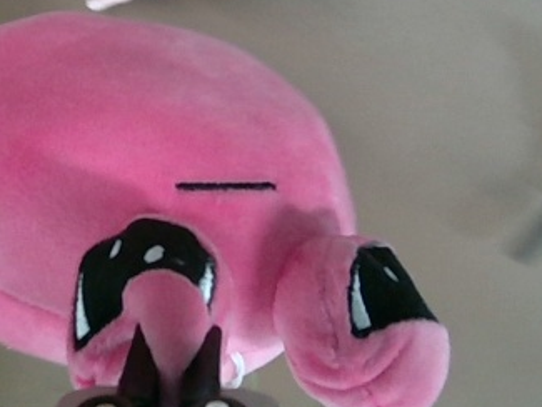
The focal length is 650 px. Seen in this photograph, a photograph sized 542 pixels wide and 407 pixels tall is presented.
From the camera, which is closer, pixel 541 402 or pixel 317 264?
pixel 317 264

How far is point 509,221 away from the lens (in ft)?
2.645

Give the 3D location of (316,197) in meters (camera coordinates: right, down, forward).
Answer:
(0.015, -0.002, 0.220)

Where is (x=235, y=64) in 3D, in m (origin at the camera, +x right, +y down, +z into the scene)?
(-0.013, -0.050, 0.230)

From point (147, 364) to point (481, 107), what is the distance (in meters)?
0.616

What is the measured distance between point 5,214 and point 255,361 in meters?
0.089

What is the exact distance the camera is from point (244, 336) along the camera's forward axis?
19.8cm

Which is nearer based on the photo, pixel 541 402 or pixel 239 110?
pixel 239 110

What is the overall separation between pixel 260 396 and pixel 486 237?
72.0cm

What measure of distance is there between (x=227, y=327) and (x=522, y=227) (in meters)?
0.711

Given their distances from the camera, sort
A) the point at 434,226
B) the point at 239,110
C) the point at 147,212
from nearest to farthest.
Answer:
the point at 147,212 < the point at 239,110 < the point at 434,226

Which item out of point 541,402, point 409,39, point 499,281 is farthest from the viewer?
point 541,402

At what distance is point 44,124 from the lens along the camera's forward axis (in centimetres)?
20.0

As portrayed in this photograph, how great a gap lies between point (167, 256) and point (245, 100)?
2.92 inches

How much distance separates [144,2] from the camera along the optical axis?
0.496 m

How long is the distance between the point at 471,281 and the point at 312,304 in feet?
2.287

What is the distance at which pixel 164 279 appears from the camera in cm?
16.0

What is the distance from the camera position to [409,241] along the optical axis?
0.760 m

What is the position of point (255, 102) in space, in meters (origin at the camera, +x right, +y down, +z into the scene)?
(-0.005, -0.035, 0.223)

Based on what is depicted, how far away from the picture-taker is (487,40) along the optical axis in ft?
2.117

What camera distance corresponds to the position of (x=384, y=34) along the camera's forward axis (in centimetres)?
59.7

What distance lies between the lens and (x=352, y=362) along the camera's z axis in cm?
17.9

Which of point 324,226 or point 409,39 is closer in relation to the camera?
point 324,226
